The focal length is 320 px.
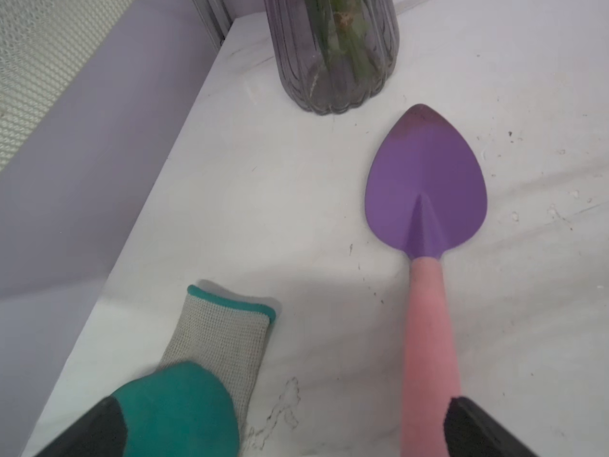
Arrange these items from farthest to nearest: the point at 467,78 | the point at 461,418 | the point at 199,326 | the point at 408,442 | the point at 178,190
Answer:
the point at 178,190, the point at 467,78, the point at 199,326, the point at 408,442, the point at 461,418

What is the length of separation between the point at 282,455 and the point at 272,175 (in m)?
0.19

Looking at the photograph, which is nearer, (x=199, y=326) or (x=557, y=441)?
(x=557, y=441)

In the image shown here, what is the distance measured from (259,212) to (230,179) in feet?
0.17

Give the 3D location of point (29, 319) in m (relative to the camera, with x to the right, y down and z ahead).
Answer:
(-0.215, 0.067, 0.242)

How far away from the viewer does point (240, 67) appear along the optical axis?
0.39 meters

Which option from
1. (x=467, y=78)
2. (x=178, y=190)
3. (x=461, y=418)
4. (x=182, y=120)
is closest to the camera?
(x=461, y=418)

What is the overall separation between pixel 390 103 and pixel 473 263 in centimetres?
15.0

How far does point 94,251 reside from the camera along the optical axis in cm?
28.4

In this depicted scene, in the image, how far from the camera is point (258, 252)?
241mm

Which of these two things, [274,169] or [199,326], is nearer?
[199,326]

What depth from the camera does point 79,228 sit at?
0.889 ft

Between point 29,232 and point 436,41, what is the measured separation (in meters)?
0.38

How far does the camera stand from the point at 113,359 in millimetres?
231

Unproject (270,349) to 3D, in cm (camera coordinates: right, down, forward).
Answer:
(-2.1, 7.0, 19.8)

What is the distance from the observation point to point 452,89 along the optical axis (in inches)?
10.55

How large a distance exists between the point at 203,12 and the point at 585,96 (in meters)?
0.40

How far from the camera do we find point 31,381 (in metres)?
0.25

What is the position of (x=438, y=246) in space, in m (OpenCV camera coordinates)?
(0.079, 0.010, 0.194)

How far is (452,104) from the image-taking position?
0.851ft

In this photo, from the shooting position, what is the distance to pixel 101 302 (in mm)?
265

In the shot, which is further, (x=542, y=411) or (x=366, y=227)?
(x=366, y=227)

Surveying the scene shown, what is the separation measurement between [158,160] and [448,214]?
11.32 inches
